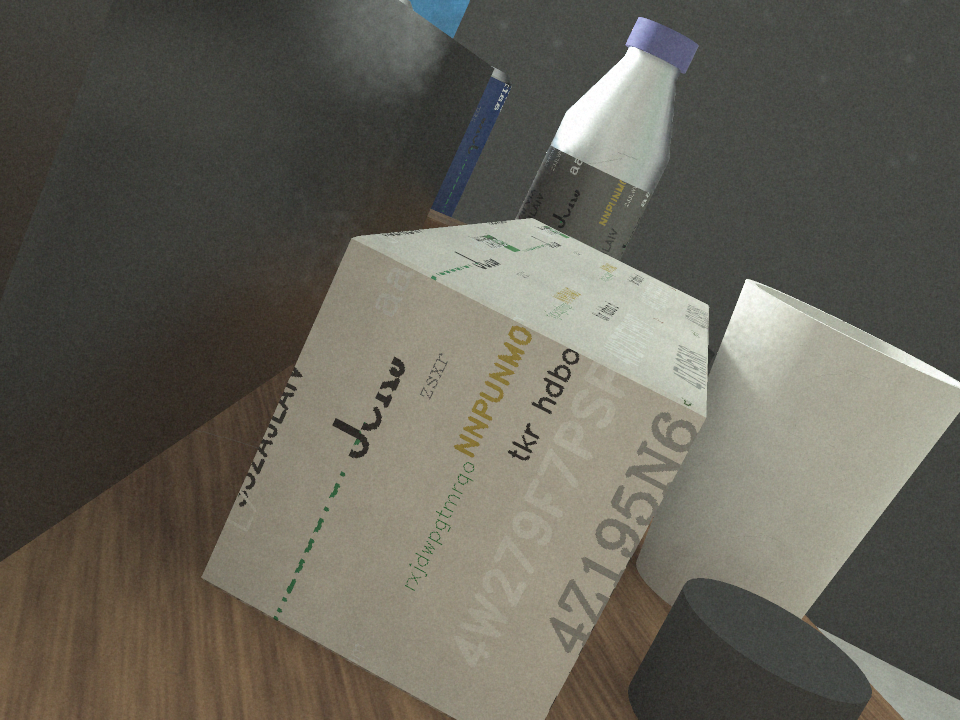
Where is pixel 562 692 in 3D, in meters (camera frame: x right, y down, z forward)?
(0.018, 0.073, 0.249)

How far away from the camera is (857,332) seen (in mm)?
361

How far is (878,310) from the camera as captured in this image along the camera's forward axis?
2660 mm

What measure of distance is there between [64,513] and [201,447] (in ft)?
0.213

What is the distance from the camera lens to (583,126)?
1.646ft

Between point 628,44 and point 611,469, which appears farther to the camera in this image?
point 628,44

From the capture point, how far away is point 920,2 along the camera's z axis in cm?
254.8

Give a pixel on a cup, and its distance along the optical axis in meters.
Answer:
[793, 452], 0.308 meters

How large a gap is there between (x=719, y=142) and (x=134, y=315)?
8.500 ft

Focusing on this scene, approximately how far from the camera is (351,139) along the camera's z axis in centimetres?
31.1

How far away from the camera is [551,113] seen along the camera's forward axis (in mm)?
2731

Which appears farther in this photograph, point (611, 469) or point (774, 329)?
point (774, 329)

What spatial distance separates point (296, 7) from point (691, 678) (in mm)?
159

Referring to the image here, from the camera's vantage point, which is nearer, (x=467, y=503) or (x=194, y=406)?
(x=467, y=503)

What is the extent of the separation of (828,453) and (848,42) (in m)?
2.514

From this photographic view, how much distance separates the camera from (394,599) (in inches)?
8.52

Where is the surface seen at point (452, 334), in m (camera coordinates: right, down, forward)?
(-0.005, -0.005, 0.207)

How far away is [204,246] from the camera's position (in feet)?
0.748
